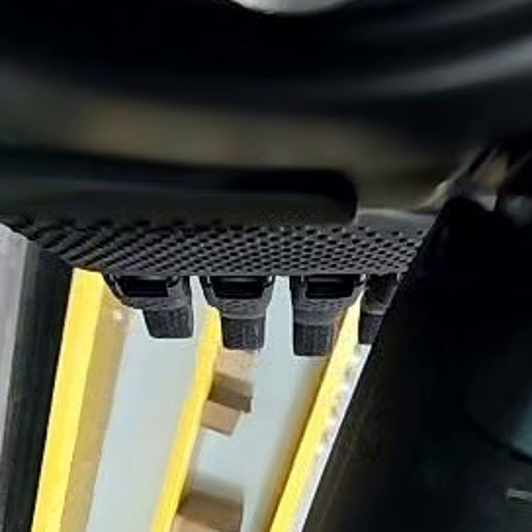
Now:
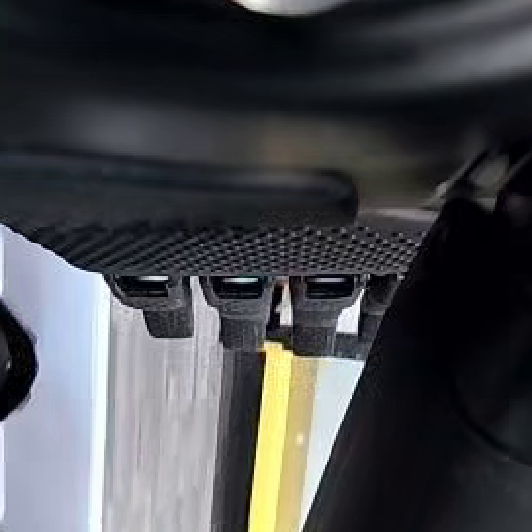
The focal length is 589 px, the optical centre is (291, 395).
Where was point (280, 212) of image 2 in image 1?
on the gripper
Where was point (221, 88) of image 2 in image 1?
on the gripper
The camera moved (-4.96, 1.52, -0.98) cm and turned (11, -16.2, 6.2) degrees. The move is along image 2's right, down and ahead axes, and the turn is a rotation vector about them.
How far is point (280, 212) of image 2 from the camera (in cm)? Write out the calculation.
Same point in image 1: it moves with the camera, so can't triangulate
Estimated depth ~ 7.0 cm
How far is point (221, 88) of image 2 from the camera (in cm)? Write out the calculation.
Same point in image 1: it moves with the camera, so can't triangulate
Estimated depth ~ 5.7 cm
